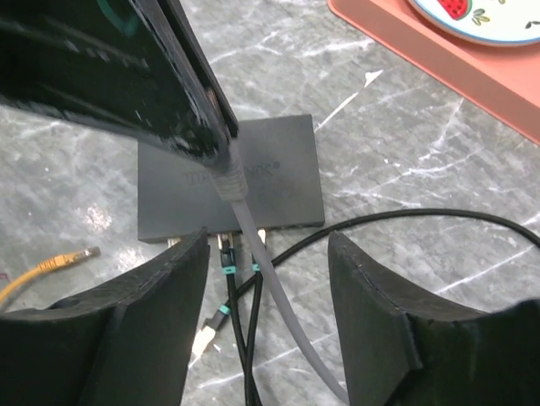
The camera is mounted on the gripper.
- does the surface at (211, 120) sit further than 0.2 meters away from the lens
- No.
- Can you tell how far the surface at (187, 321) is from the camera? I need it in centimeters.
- 11.9 centimeters.
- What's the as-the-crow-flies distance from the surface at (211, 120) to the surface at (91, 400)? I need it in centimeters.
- 8.5 centimeters.
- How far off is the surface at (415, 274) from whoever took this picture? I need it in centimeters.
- 31.1 centimeters.
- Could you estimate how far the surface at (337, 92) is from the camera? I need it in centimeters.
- 35.4 centimeters.
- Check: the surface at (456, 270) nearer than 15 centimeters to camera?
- No.
